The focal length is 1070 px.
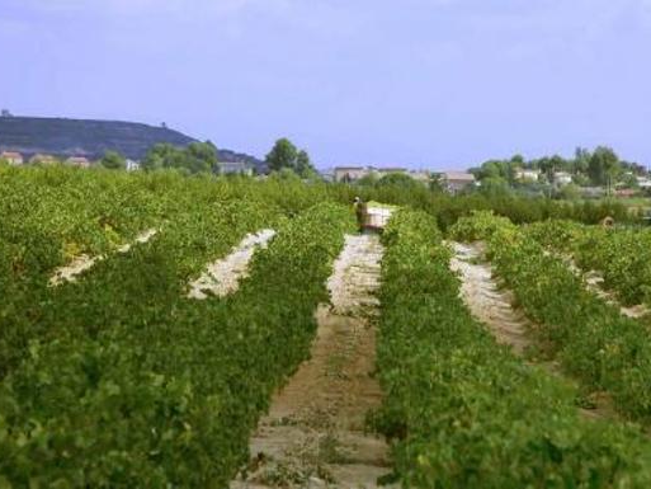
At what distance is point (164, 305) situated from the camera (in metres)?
10.0

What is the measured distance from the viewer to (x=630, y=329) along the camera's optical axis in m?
11.3

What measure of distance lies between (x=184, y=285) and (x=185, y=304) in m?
6.02

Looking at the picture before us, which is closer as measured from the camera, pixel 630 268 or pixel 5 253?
pixel 5 253

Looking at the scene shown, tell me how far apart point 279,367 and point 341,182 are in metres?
42.1

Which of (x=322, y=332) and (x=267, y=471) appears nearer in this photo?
(x=267, y=471)

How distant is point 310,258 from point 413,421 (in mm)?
9962

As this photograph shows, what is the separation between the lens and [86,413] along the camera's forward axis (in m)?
5.18

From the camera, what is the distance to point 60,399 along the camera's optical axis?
5353 mm

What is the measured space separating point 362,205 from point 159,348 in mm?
31322

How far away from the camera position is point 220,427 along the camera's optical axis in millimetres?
6094

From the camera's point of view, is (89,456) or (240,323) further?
(240,323)

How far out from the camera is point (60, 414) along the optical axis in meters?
5.13

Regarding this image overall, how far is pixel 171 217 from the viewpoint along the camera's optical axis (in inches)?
1048

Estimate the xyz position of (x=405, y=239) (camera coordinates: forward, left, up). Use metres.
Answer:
(23.20, -1.74, 0.11)

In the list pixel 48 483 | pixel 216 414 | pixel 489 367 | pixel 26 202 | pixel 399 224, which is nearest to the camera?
pixel 48 483

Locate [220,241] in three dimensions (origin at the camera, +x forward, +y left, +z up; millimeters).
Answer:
(22232, 2194, 53)

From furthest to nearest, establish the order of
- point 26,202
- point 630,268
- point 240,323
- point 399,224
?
point 399,224, point 26,202, point 630,268, point 240,323

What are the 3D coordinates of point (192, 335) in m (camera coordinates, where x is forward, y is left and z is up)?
(7.83, 0.98, -0.67)

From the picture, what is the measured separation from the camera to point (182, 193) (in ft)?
117

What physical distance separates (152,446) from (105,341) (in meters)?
1.70

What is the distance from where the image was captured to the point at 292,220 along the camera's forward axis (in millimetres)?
29185

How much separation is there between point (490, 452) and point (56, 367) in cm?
235
